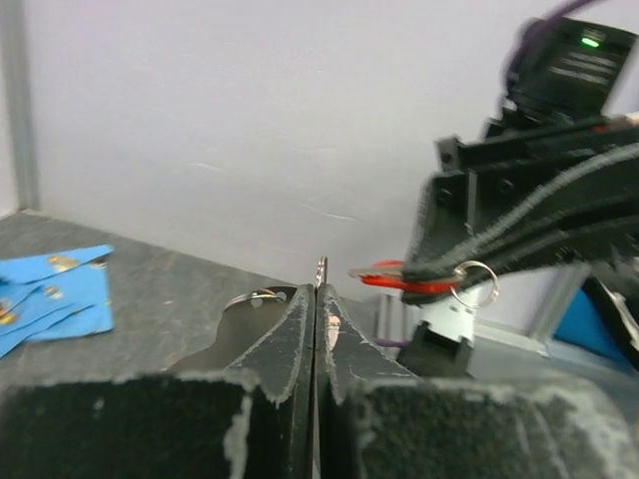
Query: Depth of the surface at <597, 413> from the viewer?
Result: 3.2cm
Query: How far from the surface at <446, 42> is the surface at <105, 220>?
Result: 69.7cm
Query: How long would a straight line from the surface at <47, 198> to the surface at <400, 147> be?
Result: 69.4cm
